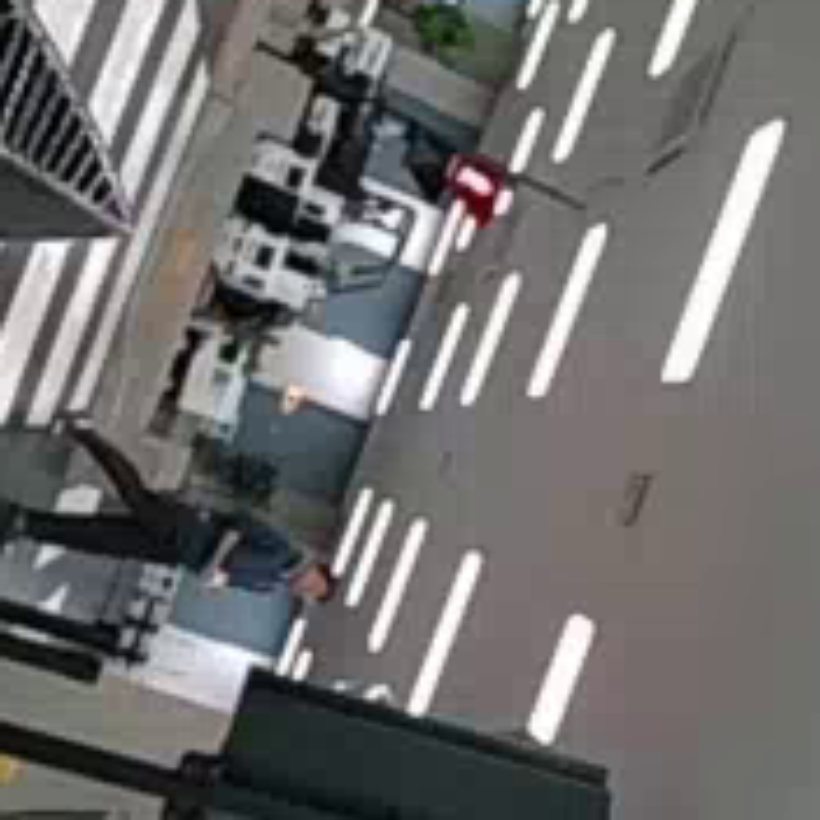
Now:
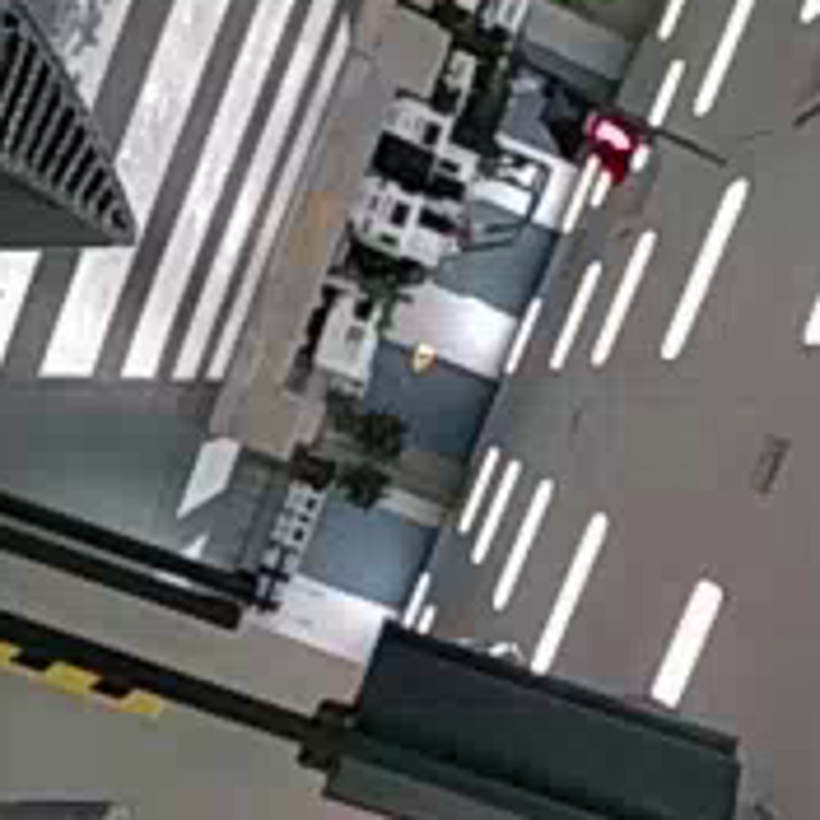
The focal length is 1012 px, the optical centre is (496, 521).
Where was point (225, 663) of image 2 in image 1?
[85, 719]
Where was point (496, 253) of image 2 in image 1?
[363, 295]
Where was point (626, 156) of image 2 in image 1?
[489, 200]
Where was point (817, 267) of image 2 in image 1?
[673, 309]
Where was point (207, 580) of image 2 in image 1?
[66, 633]
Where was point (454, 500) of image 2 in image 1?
[327, 543]
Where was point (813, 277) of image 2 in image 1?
[669, 316]
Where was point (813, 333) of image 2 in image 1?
[670, 370]
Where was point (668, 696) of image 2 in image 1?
[543, 733]
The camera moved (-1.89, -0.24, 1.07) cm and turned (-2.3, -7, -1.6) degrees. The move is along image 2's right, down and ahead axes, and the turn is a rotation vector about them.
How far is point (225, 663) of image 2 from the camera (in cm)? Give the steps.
In image 1: (85, 719)
Lens distortion: small
With the camera's turn undone = (85, 719) rotated by (2.3, 7, 1.6) degrees = (221, 661)
Shift in x = 221 - 225 = -4 px, too small to triangulate
Estimated depth: about 255.2 cm
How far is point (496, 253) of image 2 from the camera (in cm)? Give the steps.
In image 1: (363, 295)
Lens distortion: small
With the camera's turn undone = (363, 295) rotated by (2.3, 7, 1.6) degrees = (494, 252)
Shift in x = 494 - 496 = -2 px, too small to triangulate
Estimated depth: about 978.2 cm
